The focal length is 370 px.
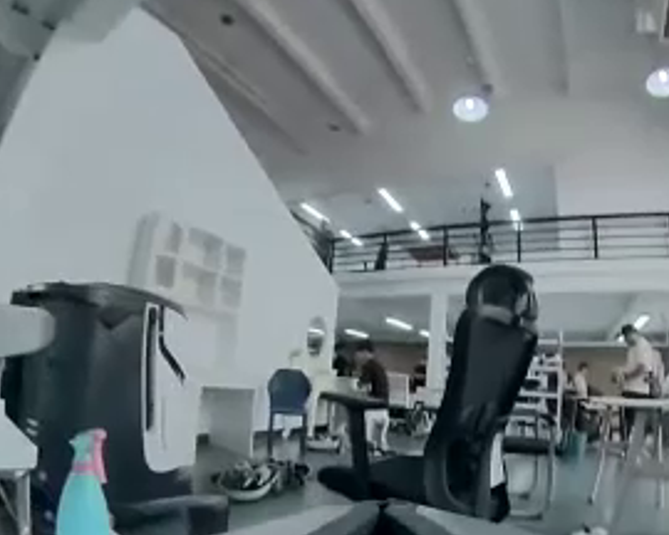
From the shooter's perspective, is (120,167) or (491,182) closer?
(120,167)

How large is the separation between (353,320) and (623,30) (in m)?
7.144

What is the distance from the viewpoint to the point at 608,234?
518.5 centimetres

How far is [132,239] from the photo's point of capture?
2839mm

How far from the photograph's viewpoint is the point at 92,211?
8.290 feet

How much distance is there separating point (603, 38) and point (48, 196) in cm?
697.0

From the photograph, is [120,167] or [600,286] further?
[600,286]

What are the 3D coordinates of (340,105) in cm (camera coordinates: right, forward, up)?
(6.8, 696.4, 309.5)

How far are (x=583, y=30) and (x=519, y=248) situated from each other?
3630mm

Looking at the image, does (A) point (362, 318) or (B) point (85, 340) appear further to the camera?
(A) point (362, 318)

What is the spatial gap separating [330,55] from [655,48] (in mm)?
5289

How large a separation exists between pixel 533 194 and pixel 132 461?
7.360 metres

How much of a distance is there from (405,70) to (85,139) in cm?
535.7

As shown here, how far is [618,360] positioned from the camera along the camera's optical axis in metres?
5.705

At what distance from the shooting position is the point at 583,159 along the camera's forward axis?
5.668 m

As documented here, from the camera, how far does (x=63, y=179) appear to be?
7.505 ft

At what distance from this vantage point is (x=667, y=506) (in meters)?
1.589

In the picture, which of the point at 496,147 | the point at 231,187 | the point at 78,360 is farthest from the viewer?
the point at 496,147

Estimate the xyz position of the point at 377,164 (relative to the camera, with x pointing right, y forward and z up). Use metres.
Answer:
(0.870, 7.718, 2.158)

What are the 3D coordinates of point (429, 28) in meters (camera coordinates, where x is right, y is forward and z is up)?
(1.428, 5.517, 3.933)

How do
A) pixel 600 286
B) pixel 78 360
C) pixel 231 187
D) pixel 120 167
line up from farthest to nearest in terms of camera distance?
pixel 600 286 > pixel 231 187 > pixel 120 167 > pixel 78 360

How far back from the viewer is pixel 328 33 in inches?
229.16

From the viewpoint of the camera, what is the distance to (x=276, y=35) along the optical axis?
5.539 meters
